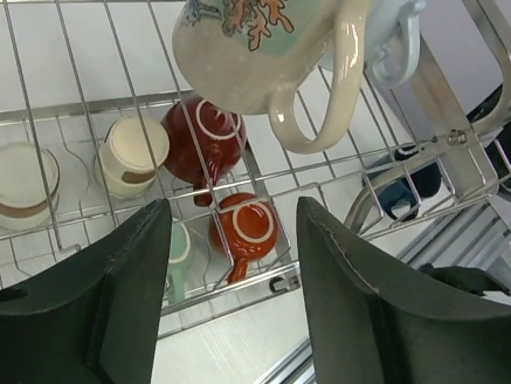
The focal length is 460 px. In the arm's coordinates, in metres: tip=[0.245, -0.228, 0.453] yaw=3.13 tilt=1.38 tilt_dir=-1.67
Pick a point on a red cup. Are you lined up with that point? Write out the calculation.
Red cup: at (216, 127)
Where the gripper would land if lowered straight down: (89, 337)
Error right in the image ~ 0.099 m
Error up in the image ~ 0.221 m
Image right, in the arm's axes = (cos(yaw), sin(yaw)) = (cos(3.13), sin(3.13)) = (-1.000, 0.012)
Image up, in the arm's axes = (-sin(yaw), cos(yaw)) = (-0.012, -1.000)
Move = error right * image right + error up * image up = 0.099 * (-1.000, 0.012) + 0.221 * (-0.012, -1.000) = (-0.102, -0.220) m
Target = tip + move = (0.245, -0.228) + (-0.102, -0.220) = (0.143, -0.448) m
Distance to move = sqrt((-0.102)**2 + (-0.220)**2) = 0.242 m
Lined up (within 0.02 m)? 0.242 >= 0.02, so no
